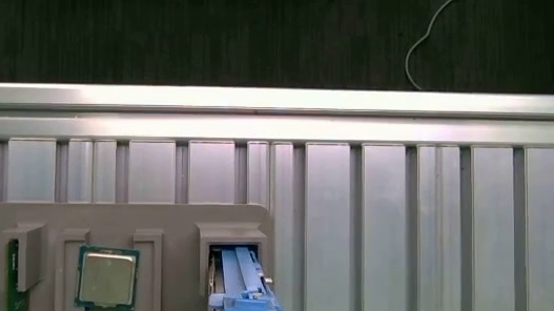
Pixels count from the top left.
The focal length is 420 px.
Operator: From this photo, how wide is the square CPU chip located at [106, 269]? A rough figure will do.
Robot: 34 mm
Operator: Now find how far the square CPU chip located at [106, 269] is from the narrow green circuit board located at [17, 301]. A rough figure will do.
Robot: 55 mm
